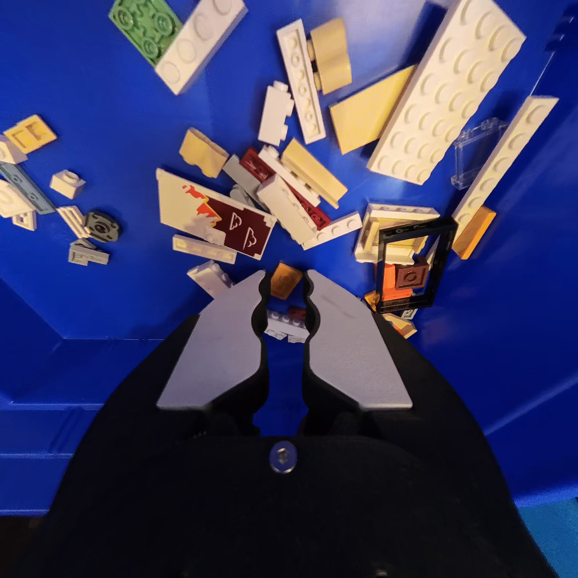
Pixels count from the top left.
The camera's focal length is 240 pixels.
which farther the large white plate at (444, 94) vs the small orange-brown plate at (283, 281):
small orange-brown plate
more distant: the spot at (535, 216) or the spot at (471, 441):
spot at (535, 216)
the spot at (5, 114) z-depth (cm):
9
